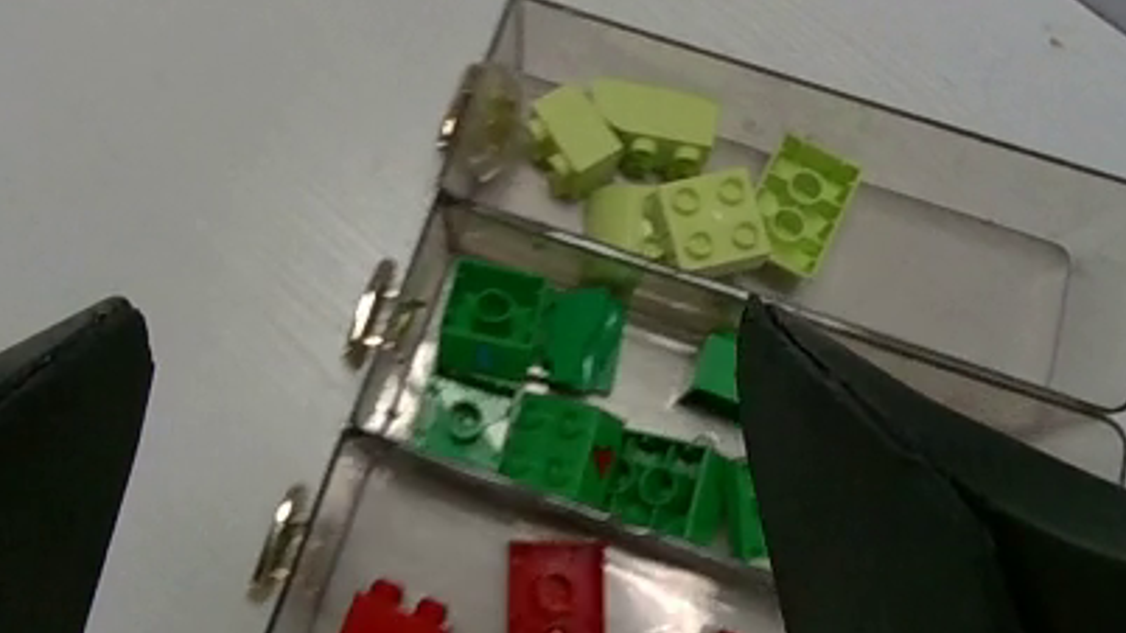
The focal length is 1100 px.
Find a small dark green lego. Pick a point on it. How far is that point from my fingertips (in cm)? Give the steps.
Where the fingertips would meet: pixel (441, 326), depth ≈ 14.9 cm
Small dark green lego: pixel (564, 441), depth ≈ 35.9 cm
Ahead = object depth − fingertip depth = 35.9 − 14.9 = 21.0 cm
Right of the fingertips ≈ 3.1 cm
Down from the fingertips ≈ 6.1 cm
Distance = √(ahead² + right² + down²) = √(21.0² + 3.1² + 6.1²) = 22.1 cm
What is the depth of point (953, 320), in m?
0.402
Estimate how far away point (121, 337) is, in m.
0.138
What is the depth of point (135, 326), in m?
0.146
